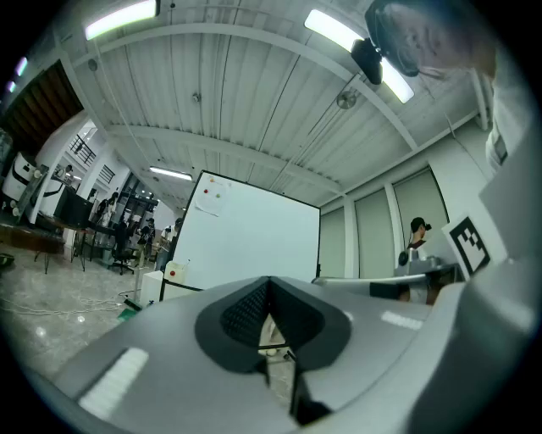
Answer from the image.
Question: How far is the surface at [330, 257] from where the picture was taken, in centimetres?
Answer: About 253.1 cm.

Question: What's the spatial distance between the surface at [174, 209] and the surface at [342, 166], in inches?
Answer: Estimated: 192.8 in.

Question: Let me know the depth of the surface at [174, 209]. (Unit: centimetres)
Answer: I'd estimate 378.7 cm.

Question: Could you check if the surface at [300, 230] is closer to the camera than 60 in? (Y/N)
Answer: Y

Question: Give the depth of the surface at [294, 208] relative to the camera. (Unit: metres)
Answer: Maybe 1.076 m.

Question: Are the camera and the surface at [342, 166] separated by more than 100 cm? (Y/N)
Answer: Y

